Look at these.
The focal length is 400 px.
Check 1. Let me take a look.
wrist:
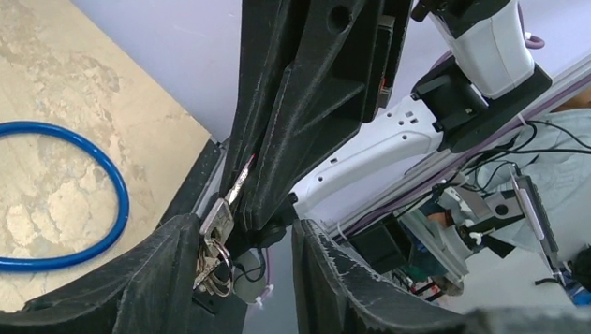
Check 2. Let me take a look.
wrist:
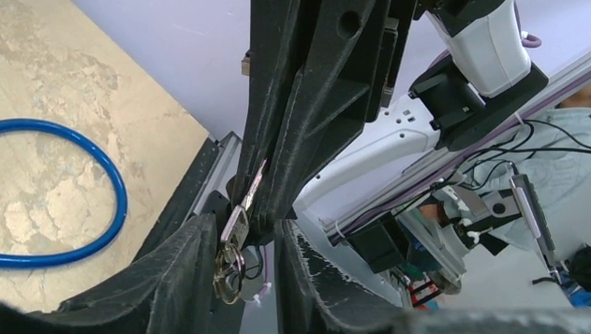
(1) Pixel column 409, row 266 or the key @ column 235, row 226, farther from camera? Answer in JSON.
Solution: {"result": "pixel column 409, row 266"}
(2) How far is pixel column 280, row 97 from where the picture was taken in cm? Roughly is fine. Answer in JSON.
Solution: {"result_cm": 15}
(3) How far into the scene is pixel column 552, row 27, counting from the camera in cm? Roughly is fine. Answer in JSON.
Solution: {"result_cm": 65}
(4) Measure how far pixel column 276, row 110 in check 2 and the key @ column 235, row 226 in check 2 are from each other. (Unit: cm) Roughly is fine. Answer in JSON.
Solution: {"result_cm": 4}
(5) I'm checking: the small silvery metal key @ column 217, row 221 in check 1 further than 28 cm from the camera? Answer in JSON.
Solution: {"result": false}
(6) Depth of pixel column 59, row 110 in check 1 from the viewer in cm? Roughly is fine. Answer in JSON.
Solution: {"result_cm": 48}
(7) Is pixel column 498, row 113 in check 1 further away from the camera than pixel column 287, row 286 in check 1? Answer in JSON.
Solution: {"result": false}
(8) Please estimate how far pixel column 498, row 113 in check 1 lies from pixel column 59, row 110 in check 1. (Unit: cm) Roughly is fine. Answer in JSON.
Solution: {"result_cm": 52}
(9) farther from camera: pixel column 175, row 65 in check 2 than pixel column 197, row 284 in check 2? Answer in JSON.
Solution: {"result": true}
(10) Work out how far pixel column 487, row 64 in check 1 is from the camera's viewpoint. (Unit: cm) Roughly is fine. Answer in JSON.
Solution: {"result_cm": 38}
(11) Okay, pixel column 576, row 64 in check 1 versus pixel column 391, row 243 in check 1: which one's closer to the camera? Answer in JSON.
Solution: {"result": "pixel column 576, row 64 in check 1"}
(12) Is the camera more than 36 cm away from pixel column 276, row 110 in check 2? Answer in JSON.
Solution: {"result": false}
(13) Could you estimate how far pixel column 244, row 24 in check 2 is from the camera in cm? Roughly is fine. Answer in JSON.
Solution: {"result_cm": 68}
